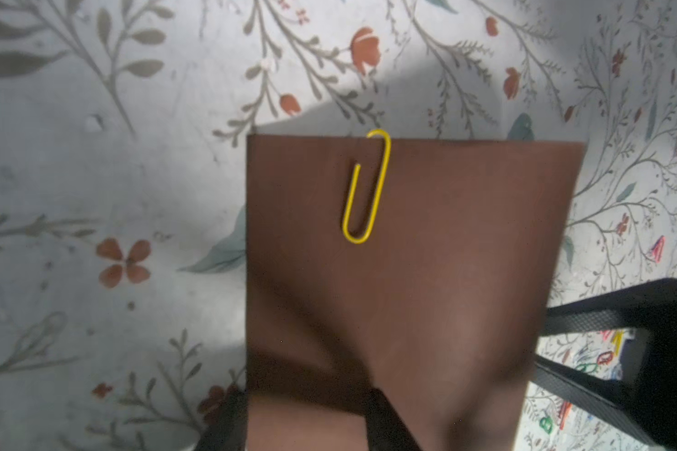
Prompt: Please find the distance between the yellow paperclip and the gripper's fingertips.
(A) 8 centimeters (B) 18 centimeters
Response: (A) 8 centimeters

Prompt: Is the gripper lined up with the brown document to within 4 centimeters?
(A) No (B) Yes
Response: (B) Yes

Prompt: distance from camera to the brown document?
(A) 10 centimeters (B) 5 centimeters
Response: (A) 10 centimeters

